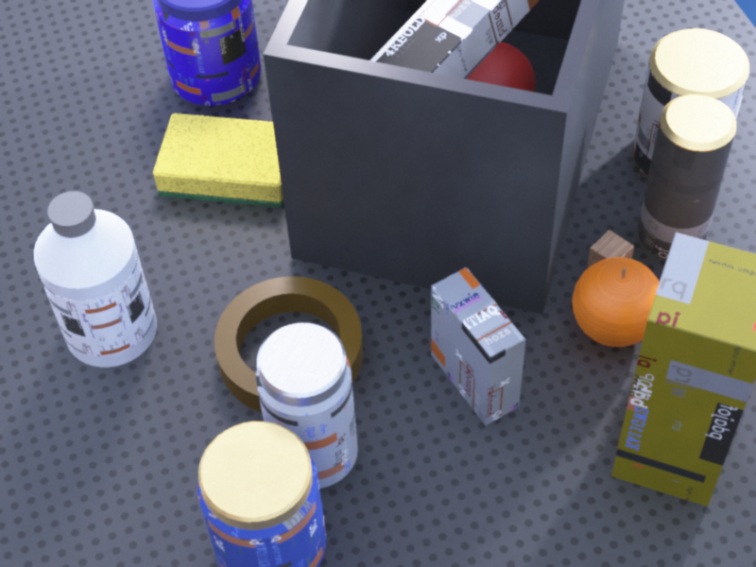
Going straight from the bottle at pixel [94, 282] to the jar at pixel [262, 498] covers 20.9 cm.
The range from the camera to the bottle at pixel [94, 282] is 91.8 cm.
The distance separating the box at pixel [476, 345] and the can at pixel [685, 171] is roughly 20.1 cm.
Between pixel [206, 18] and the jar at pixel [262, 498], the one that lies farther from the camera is pixel [206, 18].
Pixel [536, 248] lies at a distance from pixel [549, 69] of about 26.3 cm.
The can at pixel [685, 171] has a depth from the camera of 95.2 cm.
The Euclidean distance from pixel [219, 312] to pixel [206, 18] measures 23.6 cm.
